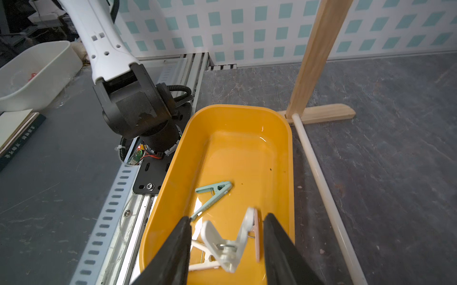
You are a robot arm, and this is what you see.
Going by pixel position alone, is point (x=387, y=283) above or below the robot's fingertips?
In the 2D image, point (x=387, y=283) is below the robot's fingertips.
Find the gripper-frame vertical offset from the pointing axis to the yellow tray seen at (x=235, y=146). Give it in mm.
Go 61 mm down.
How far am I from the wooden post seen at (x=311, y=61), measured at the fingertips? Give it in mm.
Close to 225 mm.
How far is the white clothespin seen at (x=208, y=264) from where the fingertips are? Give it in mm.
It measures 156 mm.
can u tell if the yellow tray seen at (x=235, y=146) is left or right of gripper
Looks like right.
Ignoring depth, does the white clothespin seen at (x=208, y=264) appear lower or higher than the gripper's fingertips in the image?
The white clothespin seen at (x=208, y=264) is lower in the image.
